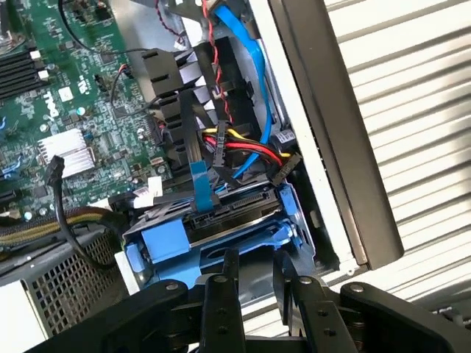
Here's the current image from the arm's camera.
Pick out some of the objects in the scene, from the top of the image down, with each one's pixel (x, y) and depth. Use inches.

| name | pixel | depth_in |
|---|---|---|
| black memory slot | [24, 64] | 11.6 |
| black memory slot | [18, 77] | 11.7 |
| black memory slot | [19, 82] | 11.7 |
| green motherboard | [74, 98] | 12.1 |
| silver heat sink | [71, 145] | 11.7 |
| black power connector cable | [54, 173] | 9.7 |

